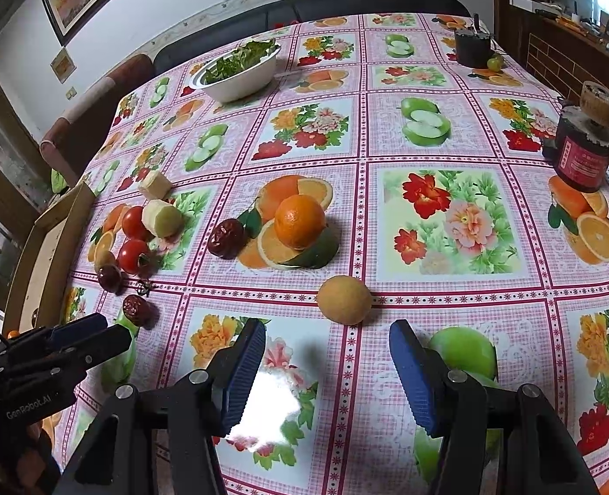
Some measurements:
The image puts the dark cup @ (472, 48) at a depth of 9.9 in.
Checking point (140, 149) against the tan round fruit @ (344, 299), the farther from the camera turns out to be point (140, 149).
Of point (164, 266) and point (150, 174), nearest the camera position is point (164, 266).
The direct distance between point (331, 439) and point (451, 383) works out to 3.0 in.
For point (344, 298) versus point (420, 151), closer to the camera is point (344, 298).
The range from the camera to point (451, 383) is 2.6 in.
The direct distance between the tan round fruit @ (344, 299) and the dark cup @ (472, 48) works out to 15.9 in.
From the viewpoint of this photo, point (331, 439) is 4.3 in away.
